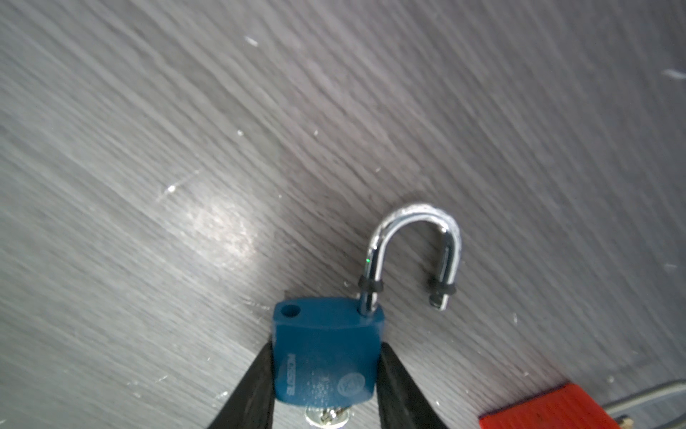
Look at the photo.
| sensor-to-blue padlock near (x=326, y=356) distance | 3.1 inches. |
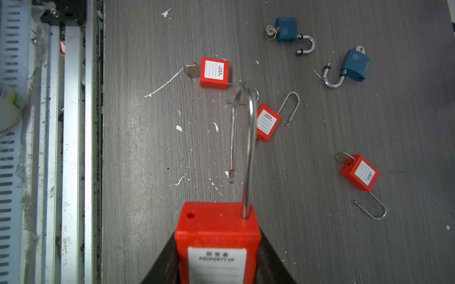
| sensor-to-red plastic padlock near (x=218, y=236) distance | 2.7 inches. |
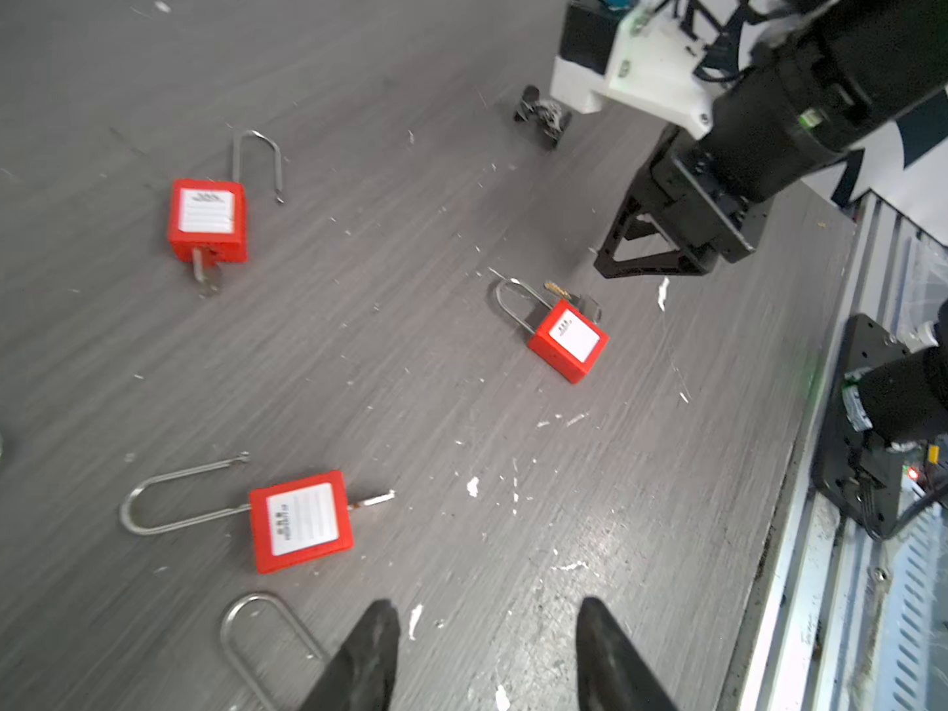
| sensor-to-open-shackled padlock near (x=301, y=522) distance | 8.7 inches. |
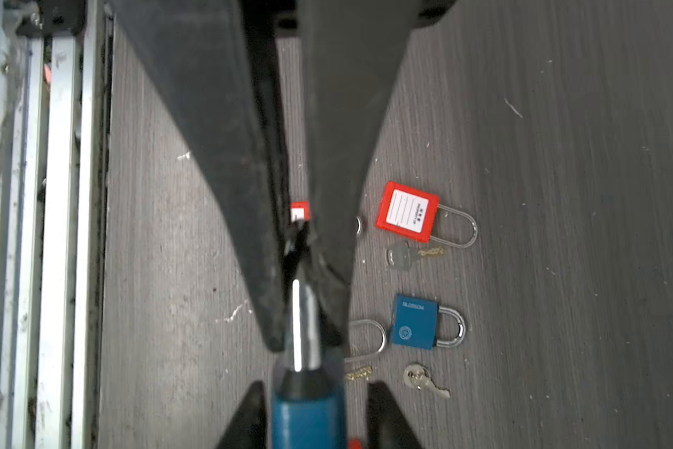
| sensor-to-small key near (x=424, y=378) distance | 12.0 inches. |
